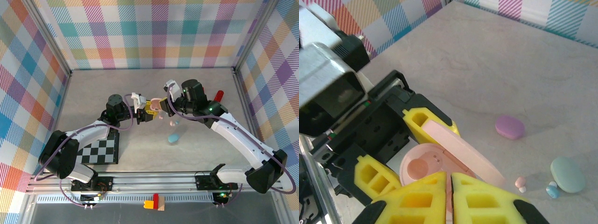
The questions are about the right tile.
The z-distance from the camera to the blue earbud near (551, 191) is 31 centimetres.
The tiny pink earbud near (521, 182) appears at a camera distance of 33 centimetres.
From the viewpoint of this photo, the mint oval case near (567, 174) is 31 centimetres away.
